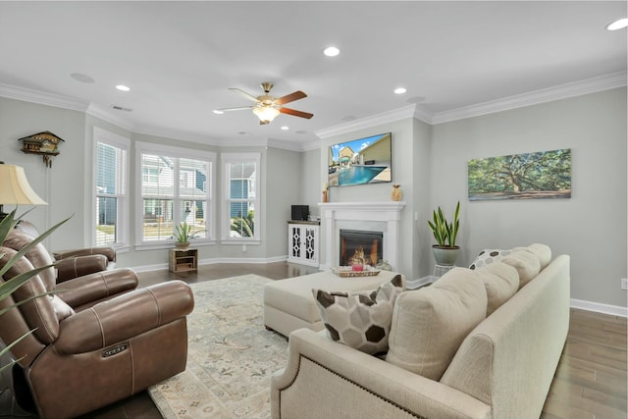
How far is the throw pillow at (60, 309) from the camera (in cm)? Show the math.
Opposite edges: (55, 294), (67, 317)
Real size ~ 13.8 cm
Size in the image = sqrt((67 - 55)**2 + (317 - 294)**2) = 26 px
Focal length ~ 310 px
Depth = focal length * real size / size in the image = 310 * 13.8 / 26 = 164.5 cm
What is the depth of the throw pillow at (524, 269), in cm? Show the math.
Opposite edges: (512, 249), (533, 278)
Real size ~ 20.5 cm
Size in the image = sqrt((533 - 512)**2 + (278 - 249)**2) = 36 px
Depth = focal length * real size / size in the image = 310 * 20.5 / 36 = 176.5 cm
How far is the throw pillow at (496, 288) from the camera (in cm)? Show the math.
Opposite edges: (476, 268), (489, 315)
Real size ~ 22.2 cm
Size in the image = sqrt((489 - 476)**2 + (315 - 268)**2) = 49 px
Depth = focal length * real size / size in the image = 310 * 22.2 / 49 = 140.4 cm
